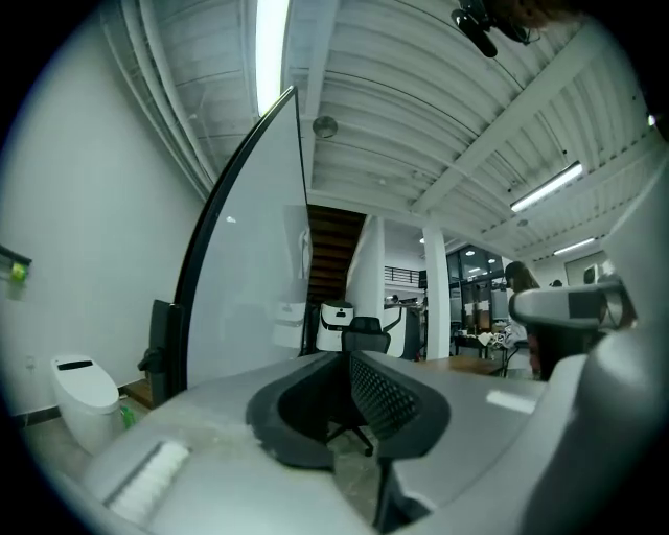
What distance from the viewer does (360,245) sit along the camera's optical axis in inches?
108.94

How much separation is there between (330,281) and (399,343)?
179.0 cm

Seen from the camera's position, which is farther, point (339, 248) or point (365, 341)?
point (339, 248)

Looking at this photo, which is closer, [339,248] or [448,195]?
[448,195]

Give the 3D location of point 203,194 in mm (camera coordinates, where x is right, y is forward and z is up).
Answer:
(-1896, 1723, 1059)

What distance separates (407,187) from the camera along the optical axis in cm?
192.9

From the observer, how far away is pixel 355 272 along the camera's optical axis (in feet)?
9.321

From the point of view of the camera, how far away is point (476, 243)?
252.7 centimetres

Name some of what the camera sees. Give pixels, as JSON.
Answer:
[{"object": "whiteboard", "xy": [252, 272]}]

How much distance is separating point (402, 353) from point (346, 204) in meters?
2.297

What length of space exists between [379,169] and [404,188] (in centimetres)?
48.3

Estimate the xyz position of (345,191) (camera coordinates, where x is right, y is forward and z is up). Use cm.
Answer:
(11.4, 199.9, 104.7)

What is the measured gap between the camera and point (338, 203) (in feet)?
6.741

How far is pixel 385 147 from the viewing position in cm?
142.9

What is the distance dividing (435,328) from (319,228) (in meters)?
2.300

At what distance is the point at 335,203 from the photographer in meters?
2.059

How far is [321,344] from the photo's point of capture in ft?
7.485

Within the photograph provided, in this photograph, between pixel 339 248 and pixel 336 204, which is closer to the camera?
pixel 336 204
